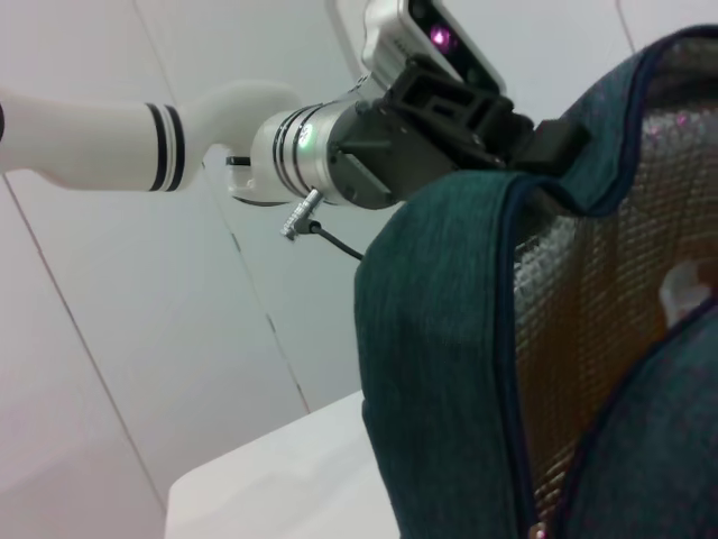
Depth reading at the spot at pixel <29, 204> (metres)? No need to be exact. Reply in plain English.
Answer:
About 1.4 m from the camera.
depth of the spot at pixel <165, 498>
Give it in metres. No need to be exact. Reply in plain English.
Answer:
Estimated at 1.5 m.
Which has more distance from the camera: the spot at pixel <260, 46> or the spot at pixel <619, 48>? Reply in plain English.
Answer:
the spot at pixel <260, 46>
Can you tell how far the spot at pixel <301, 250> is from the camera (metres)? No need to be exact. Reply in plain English.
Answer:
Roughly 1.5 m from the viewpoint.
Tell me the distance from the viewpoint to the spot at pixel <353, 510>. Give it in metres. No need to be exact. Reply in plain English.
Answer:
Roughly 0.5 m from the viewpoint.
What's the camera's distance to the spot at pixel <138, 293> (metres)? No need to be exact. Reply in plain English.
Answer:
1.4 m from the camera.
